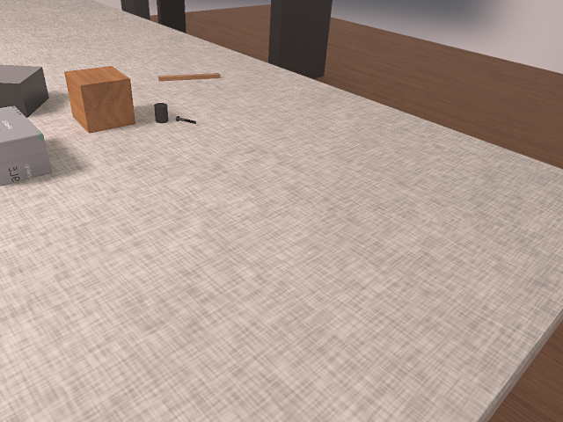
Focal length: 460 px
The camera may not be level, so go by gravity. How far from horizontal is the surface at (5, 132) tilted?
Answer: approx. 0°
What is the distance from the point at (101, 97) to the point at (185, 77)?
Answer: approx. 22.7 centimetres
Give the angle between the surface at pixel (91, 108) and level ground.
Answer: approx. 90°
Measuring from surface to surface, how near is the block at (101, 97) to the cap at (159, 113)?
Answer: approx. 2.6 centimetres
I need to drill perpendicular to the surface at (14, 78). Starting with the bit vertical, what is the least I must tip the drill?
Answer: approx. 0°
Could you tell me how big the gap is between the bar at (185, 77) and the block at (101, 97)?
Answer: approx. 13.3 centimetres
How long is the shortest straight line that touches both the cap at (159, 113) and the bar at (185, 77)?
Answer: approx. 15.8 centimetres
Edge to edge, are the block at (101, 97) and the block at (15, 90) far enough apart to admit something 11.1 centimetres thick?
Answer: no
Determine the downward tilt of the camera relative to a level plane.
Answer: approx. 33°
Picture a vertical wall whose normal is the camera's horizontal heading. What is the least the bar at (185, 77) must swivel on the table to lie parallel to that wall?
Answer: approx. 20°
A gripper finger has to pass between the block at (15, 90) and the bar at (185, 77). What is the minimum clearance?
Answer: approx. 16.7 centimetres
